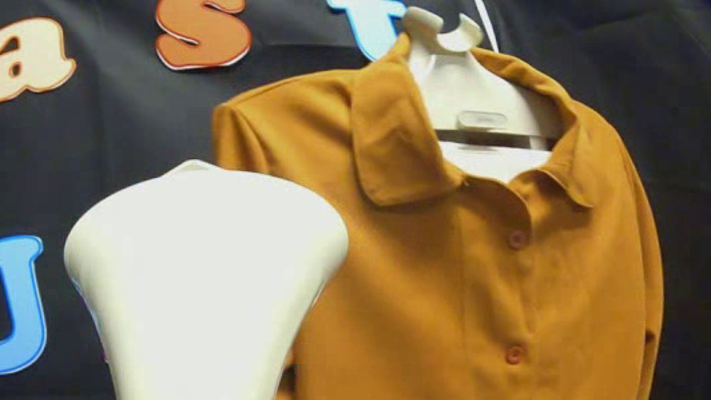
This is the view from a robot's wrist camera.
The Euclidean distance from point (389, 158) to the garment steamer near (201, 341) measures 228 millimeters.
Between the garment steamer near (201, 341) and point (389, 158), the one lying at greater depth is point (389, 158).
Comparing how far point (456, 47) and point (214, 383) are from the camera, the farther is point (456, 47).
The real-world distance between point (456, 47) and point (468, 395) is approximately 322 millimeters.
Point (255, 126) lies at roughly 315 millimeters from the camera.
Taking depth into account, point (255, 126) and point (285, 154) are 33 millimeters apart.
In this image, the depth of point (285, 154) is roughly 311 millimeters.
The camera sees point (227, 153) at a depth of 313 millimeters.
